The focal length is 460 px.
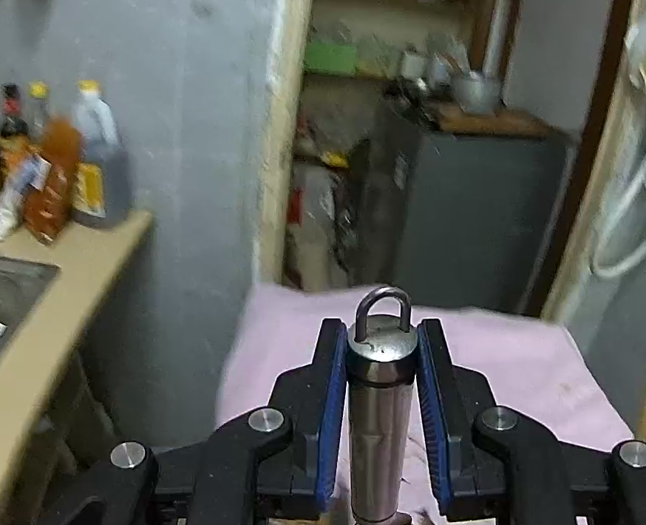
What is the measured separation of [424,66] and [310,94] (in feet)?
1.796

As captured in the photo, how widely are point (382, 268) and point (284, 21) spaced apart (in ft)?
3.105

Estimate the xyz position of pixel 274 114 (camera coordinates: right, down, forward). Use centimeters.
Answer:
(-8.9, -25.8, 77.1)

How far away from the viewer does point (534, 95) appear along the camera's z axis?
1466 mm

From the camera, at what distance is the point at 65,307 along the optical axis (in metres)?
0.567

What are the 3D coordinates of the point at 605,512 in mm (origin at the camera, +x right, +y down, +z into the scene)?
(49, 48, 62)

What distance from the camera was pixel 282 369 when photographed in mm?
525

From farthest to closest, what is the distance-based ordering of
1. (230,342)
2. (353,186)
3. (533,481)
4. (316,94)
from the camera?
(316,94), (353,186), (230,342), (533,481)

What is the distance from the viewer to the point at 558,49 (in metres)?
1.275

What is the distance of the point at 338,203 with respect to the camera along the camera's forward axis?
1.880m

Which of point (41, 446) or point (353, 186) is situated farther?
point (353, 186)

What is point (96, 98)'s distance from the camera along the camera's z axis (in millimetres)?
671

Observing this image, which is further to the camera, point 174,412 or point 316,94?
point 316,94

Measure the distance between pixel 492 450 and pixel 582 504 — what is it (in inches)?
0.82

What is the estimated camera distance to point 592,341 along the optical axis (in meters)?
1.043

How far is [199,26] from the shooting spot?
677 millimetres

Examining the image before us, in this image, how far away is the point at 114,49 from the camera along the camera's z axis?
2.243 ft

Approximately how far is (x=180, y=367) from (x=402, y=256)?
697 millimetres

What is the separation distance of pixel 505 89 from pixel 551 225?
0.750 meters

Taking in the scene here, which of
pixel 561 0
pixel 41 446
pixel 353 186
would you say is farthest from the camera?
pixel 353 186

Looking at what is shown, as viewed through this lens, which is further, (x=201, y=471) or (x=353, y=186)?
(x=353, y=186)

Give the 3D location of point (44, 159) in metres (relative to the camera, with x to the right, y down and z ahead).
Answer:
(-0.485, -0.161, 0.664)

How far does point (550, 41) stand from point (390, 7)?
813mm
